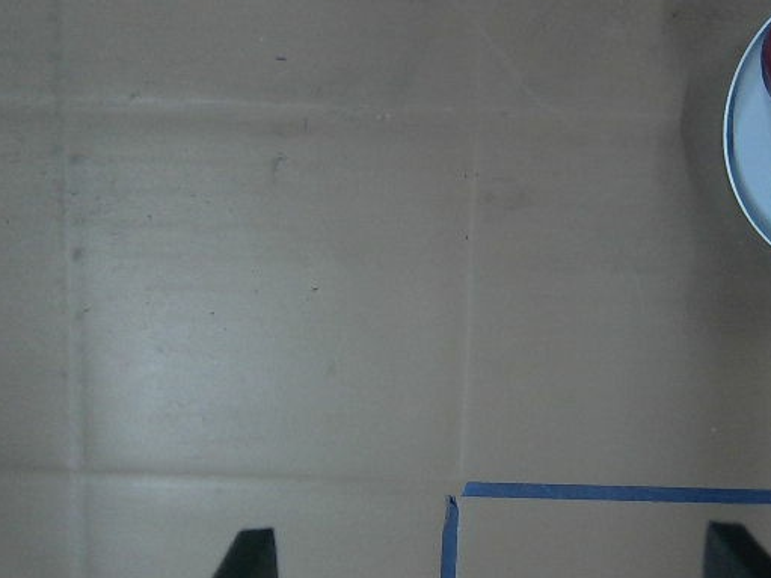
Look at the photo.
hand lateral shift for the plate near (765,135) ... 18.9 centimetres right
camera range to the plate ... 42.5 centimetres
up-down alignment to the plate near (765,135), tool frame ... 12.8 centimetres up
